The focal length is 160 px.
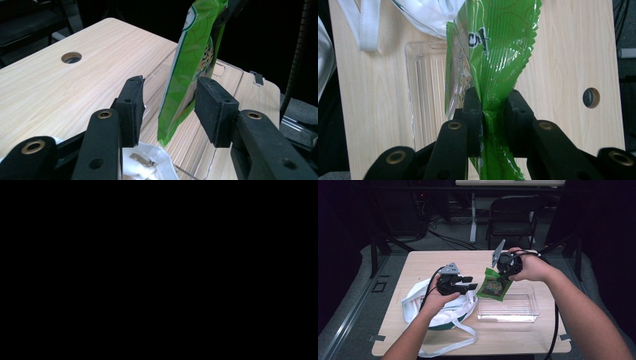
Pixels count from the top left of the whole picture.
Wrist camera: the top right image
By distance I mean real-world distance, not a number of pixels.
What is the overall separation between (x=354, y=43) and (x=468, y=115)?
31.6 cm

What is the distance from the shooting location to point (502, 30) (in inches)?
3.14

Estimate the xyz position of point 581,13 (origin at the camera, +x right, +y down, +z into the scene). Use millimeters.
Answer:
(243, -178, 375)

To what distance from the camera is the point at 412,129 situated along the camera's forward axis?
30.4 cm

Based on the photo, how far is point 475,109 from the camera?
78 mm

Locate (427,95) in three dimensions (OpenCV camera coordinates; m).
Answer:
(-0.093, 0.010, 0.310)

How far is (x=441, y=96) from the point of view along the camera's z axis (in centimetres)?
31.5

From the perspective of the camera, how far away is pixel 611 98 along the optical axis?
39.1cm

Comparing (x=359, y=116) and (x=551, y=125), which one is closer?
(x=551, y=125)

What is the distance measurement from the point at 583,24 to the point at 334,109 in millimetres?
581

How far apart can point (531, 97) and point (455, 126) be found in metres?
0.306

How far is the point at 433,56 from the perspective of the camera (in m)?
0.312

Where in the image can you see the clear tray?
(427, 82)

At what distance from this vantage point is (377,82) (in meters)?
0.294

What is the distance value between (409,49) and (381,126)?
0.149 metres

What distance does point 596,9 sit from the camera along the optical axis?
0.383 meters

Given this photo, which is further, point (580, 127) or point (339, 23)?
point (580, 127)

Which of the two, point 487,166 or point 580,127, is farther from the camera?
point 580,127

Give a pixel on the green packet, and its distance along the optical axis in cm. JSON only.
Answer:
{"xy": [494, 48], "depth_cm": 8.1}
